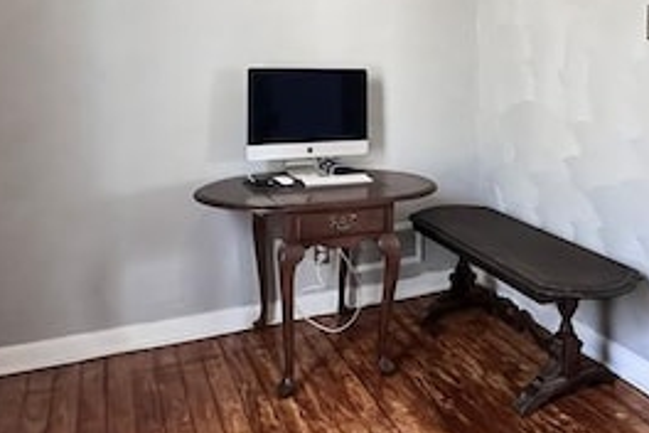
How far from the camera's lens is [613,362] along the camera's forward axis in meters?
2.46

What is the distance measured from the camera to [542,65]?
269cm

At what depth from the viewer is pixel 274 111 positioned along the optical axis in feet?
8.90

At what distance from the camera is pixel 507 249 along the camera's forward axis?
2.48 meters

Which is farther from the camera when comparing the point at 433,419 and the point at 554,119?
the point at 554,119

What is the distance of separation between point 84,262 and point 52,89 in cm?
69

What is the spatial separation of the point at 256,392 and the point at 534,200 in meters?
1.40

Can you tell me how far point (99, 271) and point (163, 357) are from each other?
43cm

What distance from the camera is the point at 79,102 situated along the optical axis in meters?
2.67

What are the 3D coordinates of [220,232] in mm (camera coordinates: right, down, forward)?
(-422, 46, 2961)

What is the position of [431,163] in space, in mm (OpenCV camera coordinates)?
(555, -276, 3217)

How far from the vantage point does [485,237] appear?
8.65 feet

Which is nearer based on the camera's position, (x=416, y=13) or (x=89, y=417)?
(x=89, y=417)

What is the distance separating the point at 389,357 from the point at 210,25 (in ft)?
5.06

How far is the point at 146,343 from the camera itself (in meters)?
2.93

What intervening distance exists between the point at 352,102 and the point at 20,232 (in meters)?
1.37

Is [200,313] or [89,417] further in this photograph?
[200,313]

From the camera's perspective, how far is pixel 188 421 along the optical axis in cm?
236

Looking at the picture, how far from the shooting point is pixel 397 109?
3100 mm

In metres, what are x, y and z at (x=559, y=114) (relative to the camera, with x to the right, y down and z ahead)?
(1.01, -0.43, 2.62)

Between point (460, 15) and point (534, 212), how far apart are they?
3.47 feet
